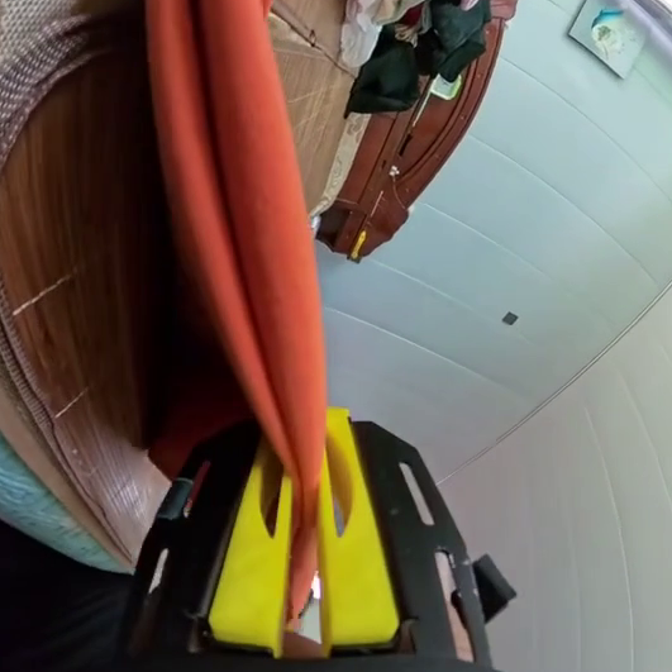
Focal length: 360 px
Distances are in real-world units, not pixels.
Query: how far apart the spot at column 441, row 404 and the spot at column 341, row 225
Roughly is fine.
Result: Around 8 ft.
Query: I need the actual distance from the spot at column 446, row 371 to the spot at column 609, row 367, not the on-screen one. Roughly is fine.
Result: Around 5 ft.
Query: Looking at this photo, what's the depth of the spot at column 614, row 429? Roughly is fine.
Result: Around 8 ft.
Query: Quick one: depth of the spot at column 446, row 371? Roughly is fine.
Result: Around 12 ft.
